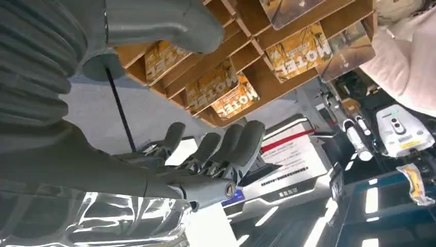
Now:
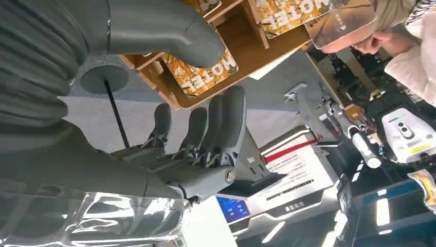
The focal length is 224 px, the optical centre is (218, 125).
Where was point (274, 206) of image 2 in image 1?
[268, 191]
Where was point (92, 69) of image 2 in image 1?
[94, 57]
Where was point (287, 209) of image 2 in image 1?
[281, 194]
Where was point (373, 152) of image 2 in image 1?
[366, 145]
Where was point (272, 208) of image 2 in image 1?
[266, 193]
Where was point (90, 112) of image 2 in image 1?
[91, 99]
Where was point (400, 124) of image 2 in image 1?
[394, 120]
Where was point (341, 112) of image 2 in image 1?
[337, 106]
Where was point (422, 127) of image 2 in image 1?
[414, 123]
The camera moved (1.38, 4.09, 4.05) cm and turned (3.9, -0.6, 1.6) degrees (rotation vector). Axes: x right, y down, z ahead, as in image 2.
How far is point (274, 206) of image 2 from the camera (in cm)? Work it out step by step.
Match in image 1: (268, 191)
Lens distortion: small
Corrected for the turn = (268, 191) rotated by (-3.9, 0.6, -1.6) degrees = (274, 207)
Parallax in y = 207 − 206 = 1 px, too small to triangulate
Depth by eye ≈ 686.0 cm
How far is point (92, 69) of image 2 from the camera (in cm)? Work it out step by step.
Match in image 1: (94, 57)
Lens distortion: small
Corrected for the turn = (94, 57) rotated by (-3.9, 0.6, -1.6) degrees = (98, 77)
Parallax in y = 77 − 69 = 8 px, too small to triangulate
Depth by eye ≈ 140.6 cm
